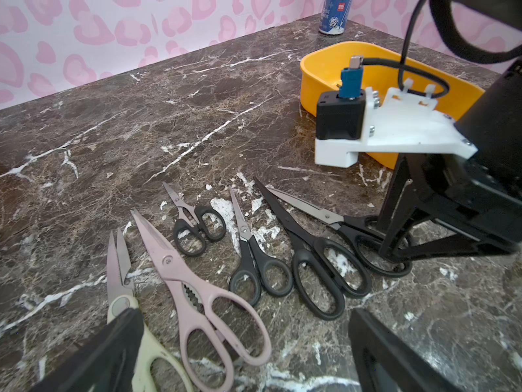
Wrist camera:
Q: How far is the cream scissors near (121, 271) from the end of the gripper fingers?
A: around 18.3 centimeters
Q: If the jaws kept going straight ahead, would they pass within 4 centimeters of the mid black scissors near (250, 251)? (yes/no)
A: no
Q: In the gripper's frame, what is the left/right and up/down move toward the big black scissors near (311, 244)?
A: 7.2 centimeters to the right / 6.3 centimeters down
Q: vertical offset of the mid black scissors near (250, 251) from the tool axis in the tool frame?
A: 6.7 centimeters down
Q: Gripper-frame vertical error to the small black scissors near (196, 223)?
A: 5.9 centimeters down
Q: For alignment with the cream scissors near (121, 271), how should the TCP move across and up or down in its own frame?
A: 12.7 centimeters to the left / 7.9 centimeters down
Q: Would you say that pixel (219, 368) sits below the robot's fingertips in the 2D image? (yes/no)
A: yes
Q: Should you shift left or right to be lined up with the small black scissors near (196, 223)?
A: left
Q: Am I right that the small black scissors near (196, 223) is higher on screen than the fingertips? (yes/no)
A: yes
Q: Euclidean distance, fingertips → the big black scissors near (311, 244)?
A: around 15.9 centimeters
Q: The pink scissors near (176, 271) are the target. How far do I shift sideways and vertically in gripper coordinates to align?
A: 6.9 centimeters to the left / 7.5 centimeters down
